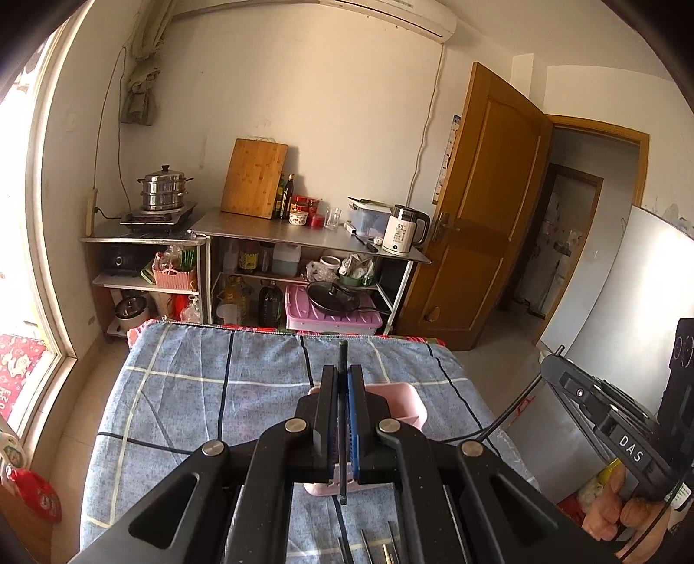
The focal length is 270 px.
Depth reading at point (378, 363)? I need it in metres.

Roughly 0.594 meters.

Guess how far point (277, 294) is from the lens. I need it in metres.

Somewhere near 1.644 meters.

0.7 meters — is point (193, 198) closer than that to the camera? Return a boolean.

false

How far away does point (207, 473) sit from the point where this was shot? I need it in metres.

Point (207, 473) sits about 0.054 meters away.

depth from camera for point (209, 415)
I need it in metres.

Depth: 0.374 meters.

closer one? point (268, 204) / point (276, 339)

Point (276, 339), I think.

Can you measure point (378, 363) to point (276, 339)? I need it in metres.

About 0.237 meters.

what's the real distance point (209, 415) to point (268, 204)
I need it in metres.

Just about 1.288 meters.

